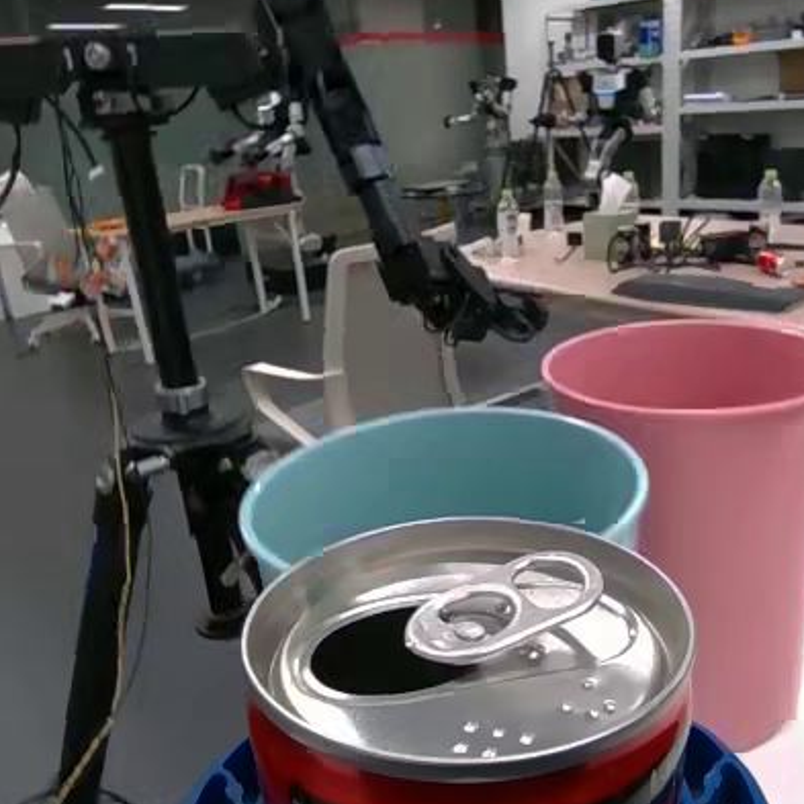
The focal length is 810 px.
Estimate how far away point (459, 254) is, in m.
0.670
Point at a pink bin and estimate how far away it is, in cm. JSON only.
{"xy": [702, 500], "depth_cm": 39.3}
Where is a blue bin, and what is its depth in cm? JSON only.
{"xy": [449, 492], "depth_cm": 40.5}
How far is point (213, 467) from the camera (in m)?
0.696
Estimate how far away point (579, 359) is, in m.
0.494
